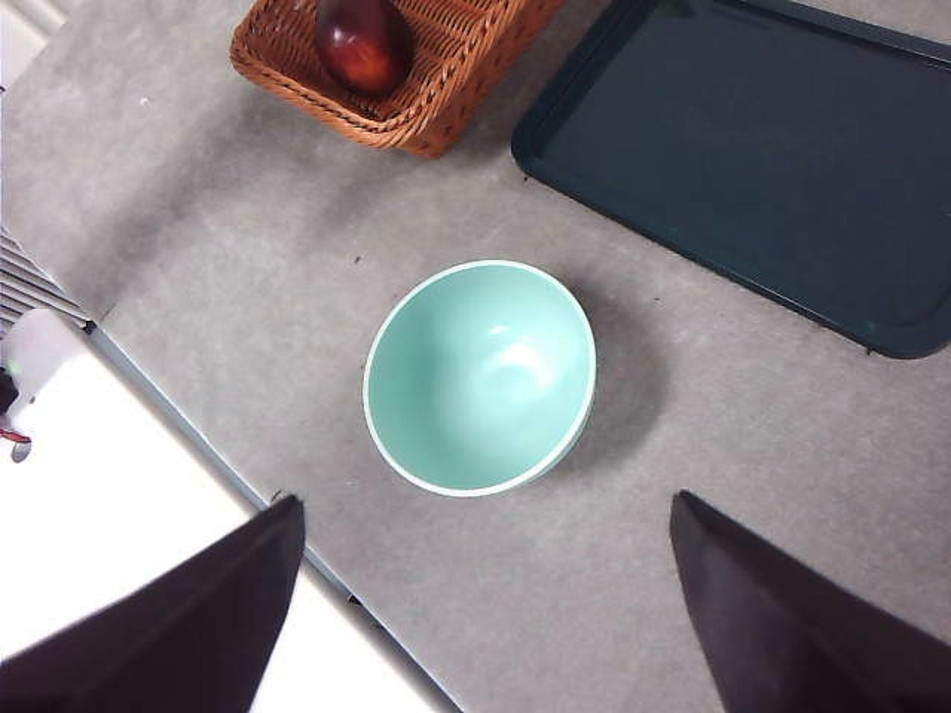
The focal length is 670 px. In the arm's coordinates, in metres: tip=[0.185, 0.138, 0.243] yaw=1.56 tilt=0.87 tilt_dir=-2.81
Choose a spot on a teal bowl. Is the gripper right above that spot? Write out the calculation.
Teal bowl: pixel (480, 372)
Spot straight below the gripper: (662, 607)
Error right in the image ≈ -0.086 m
Error up in the image ≈ 0.126 m
Image right, in the arm's axes = (cos(yaw), sin(yaw)) = (cos(1.56), sin(1.56)) = (0.011, 1.000)
Image up, in the arm's axes = (-sin(yaw), cos(yaw)) = (-1.000, 0.011)
Move = error right × image right + error up × image up = -0.086 × (0.011, 1.000) + 0.126 × (-1.000, 0.011) = (-0.127, -0.085) m
New position = tip + move = (0.185, 0.138) + (-0.127, -0.085) = (0.058, 0.053) m
Distance to move = √((-0.127)² + (-0.085)²) = 0.153 m
Lined up (within 0.02 m)? 0.153 ≥ 0.02, so no
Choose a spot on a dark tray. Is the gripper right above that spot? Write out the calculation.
Dark tray: pixel (767, 137)
Spot straight below the gripper: (662, 607)
Error right in the image ≈ 0.083 m
Error up in the image ≈ 0.241 m
Image right, in the arm's axes = (cos(yaw), sin(yaw)) = (cos(1.56), sin(1.56)) = (0.011, 1.000)
Image up, in the arm's axes = (-sin(yaw), cos(yaw)) = (-1.000, 0.011)
Move = error right × image right + error up × image up = 0.083 × (0.011, 1.000) + 0.241 × (-1.000, 0.011) = (-0.240, 0.086) m
New position = tip + move = (0.185, 0.138) + (-0.240, 0.086) = (-0.055, 0.224) m
Distance to move = √((-0.240)² + 0.086²) = 0.255 m
Lined up (within 0.02 m)? 0.255 ≥ 0.02, so no
